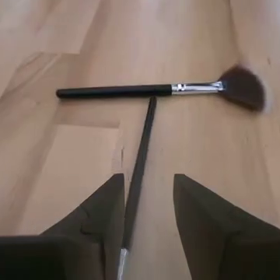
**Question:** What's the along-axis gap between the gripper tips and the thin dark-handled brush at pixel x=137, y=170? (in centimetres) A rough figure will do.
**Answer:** 4 cm

